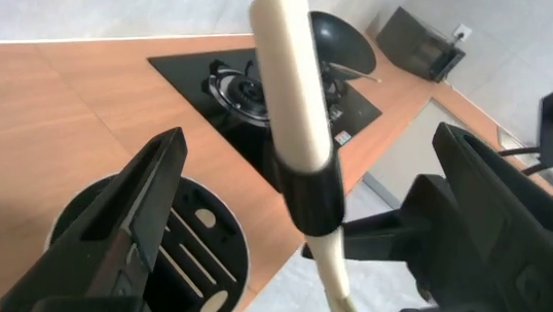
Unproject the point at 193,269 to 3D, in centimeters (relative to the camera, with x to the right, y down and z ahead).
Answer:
(-6.2, 8.5, 25.3)

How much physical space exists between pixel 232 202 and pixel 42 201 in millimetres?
250

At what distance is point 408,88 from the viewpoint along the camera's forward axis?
1395 millimetres

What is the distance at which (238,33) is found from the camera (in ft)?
3.020

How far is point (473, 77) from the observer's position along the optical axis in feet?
5.187

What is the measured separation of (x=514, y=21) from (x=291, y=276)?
152.5cm

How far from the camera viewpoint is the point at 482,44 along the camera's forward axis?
151.5 centimetres

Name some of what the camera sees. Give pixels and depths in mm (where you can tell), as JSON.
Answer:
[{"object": "dark pan", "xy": [342, 42], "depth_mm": 1151}, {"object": "black gas hob", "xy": [247, 85], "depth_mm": 721}, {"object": "handle", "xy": [290, 76]}]

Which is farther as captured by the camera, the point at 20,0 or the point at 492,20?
the point at 492,20

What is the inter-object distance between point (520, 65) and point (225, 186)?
1.558 metres

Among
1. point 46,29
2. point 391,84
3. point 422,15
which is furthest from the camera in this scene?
point 422,15

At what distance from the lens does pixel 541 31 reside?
1.378 metres

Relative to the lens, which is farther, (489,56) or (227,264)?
(489,56)

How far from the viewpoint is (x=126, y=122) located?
0.544 m

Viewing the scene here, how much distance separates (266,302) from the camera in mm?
1444

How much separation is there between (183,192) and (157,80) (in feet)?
1.328

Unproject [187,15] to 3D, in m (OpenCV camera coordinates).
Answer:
(-0.198, -0.311, 0.743)

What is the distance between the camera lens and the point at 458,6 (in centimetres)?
152.1
